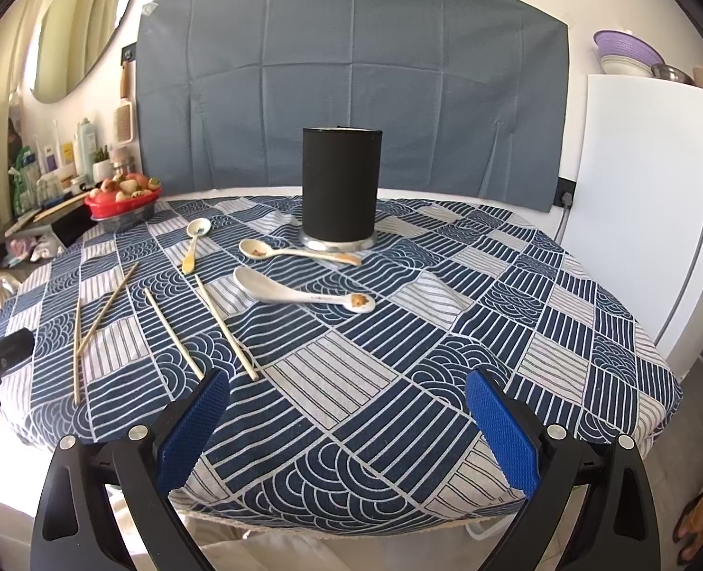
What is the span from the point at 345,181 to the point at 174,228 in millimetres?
325

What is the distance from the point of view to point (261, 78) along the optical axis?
1.708 feet

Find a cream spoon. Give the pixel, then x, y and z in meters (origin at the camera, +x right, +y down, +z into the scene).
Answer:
[297,253], at (-0.066, -0.039, 0.353)

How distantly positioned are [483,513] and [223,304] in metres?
0.281

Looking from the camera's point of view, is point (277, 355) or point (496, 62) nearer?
point (277, 355)

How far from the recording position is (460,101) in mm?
554

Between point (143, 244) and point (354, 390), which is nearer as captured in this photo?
point (354, 390)

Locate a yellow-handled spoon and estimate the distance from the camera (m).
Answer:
[195, 244], 0.364 m

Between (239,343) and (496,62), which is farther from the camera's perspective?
(496,62)

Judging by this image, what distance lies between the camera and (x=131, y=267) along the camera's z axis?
328 millimetres

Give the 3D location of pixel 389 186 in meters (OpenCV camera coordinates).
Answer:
(0.092, -0.240, 0.675)

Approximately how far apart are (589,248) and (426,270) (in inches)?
24.81

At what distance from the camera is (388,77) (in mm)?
531

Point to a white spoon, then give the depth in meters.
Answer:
(297, 294), 0.284 meters

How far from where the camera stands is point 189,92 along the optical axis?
1.705ft

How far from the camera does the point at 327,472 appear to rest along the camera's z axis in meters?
0.143

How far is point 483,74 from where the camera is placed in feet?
1.676

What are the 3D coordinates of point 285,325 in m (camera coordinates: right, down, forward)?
(-0.059, 0.035, 0.254)

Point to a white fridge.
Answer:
(648, 211)

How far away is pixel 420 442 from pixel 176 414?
0.147 meters

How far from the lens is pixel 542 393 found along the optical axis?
194 mm

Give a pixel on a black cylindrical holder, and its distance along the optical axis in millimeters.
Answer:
(342, 189), 351 millimeters
